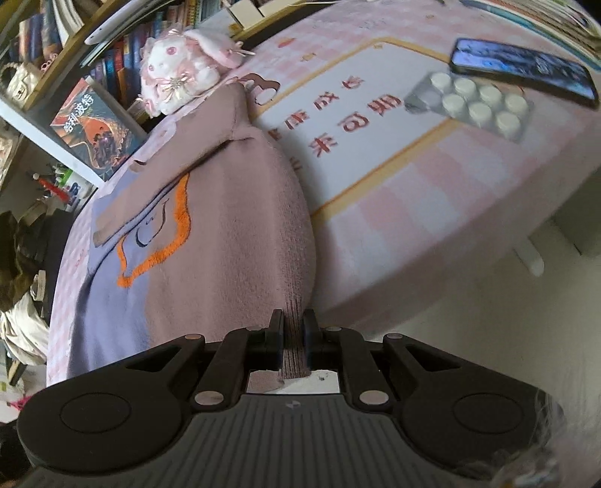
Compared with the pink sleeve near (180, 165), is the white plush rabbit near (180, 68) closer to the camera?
nope
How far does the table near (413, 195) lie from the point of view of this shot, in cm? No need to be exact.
About 17 cm.
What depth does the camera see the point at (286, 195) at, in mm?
Close to 186 mm.
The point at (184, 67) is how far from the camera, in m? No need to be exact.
Depth: 0.43 m.
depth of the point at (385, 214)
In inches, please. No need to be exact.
I'd say 7 in.
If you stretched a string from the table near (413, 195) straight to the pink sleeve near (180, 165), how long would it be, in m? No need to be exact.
Somewhere around 0.27 m.
